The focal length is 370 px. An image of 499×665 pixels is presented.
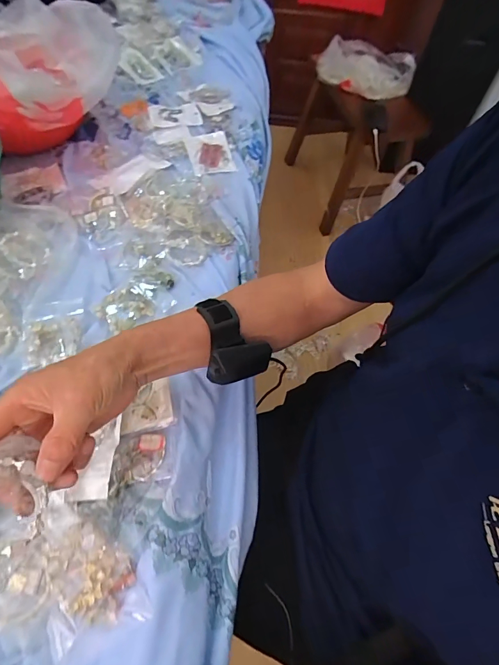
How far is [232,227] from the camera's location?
0.572m

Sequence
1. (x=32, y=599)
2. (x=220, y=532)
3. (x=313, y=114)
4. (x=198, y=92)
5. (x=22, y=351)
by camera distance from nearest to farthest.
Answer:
(x=32, y=599) → (x=220, y=532) → (x=22, y=351) → (x=198, y=92) → (x=313, y=114)

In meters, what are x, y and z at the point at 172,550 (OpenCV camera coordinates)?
(-0.070, 0.197, 0.335)

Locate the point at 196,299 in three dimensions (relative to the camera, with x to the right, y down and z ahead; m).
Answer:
(-0.071, -0.044, 0.496)

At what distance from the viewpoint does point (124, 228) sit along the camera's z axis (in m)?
0.544

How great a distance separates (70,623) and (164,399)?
0.199 meters

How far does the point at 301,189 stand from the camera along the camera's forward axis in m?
2.012

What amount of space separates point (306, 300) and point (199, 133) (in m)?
0.463

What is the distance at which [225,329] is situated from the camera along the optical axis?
0.374m

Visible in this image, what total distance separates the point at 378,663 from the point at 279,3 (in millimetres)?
2187

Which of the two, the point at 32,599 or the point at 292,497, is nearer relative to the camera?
the point at 32,599

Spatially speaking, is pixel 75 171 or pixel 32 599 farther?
pixel 75 171

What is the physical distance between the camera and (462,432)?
0.711 feet

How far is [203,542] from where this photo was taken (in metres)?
0.356

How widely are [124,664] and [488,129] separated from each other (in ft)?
1.599

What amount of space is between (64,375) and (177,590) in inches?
8.34

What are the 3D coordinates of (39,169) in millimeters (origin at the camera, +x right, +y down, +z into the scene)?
(-358, -277, 632)

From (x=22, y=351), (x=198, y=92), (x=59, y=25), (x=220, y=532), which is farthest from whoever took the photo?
(x=198, y=92)

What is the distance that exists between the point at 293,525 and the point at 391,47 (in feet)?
6.940

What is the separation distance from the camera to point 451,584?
0.228m

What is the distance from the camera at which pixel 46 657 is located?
293 mm

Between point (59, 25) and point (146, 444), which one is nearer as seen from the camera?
point (146, 444)

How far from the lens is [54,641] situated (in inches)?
11.69
